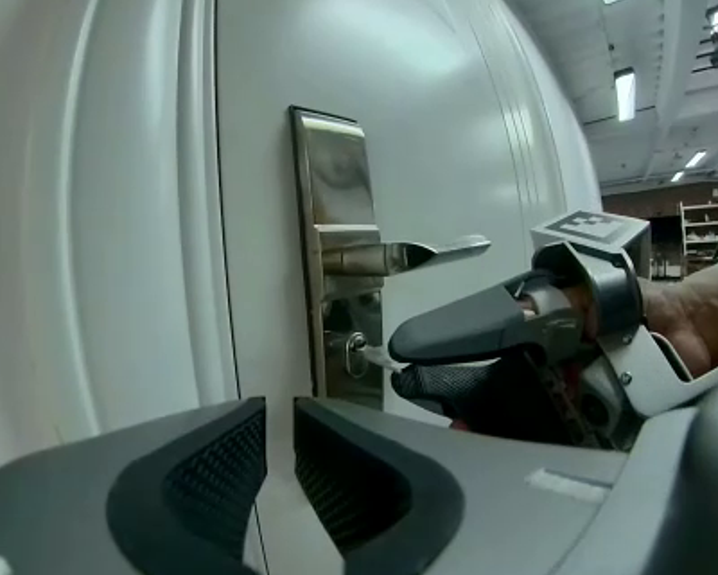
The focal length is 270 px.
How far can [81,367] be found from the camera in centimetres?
9.0

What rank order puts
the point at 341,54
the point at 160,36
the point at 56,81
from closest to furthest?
the point at 56,81 < the point at 160,36 < the point at 341,54

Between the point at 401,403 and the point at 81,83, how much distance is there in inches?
14.27

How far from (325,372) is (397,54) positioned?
0.359 metres

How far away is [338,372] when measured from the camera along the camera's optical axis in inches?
8.37

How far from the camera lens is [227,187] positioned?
0.154 m

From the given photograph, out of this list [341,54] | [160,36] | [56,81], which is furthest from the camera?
[341,54]

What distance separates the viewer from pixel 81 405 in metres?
0.090

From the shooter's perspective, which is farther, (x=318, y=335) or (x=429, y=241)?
(x=429, y=241)

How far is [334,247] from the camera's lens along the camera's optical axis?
202 millimetres

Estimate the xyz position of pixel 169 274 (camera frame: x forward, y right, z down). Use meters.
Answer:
(0.125, -0.103, -0.006)

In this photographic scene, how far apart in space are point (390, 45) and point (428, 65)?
77 millimetres

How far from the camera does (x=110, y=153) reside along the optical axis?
9.4 centimetres

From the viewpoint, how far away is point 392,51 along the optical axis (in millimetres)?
266

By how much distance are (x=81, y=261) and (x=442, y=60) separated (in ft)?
1.639

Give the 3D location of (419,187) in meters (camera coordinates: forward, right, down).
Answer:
(0.286, 0.067, -0.104)

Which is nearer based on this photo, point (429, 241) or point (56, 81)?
point (56, 81)

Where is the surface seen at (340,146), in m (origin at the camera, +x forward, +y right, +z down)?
(0.206, -0.011, -0.114)

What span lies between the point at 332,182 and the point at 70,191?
0.175m

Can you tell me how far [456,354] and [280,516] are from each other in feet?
0.658

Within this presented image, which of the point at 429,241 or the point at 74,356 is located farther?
the point at 429,241

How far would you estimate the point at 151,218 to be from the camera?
0.378 ft

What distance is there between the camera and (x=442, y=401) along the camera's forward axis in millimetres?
180
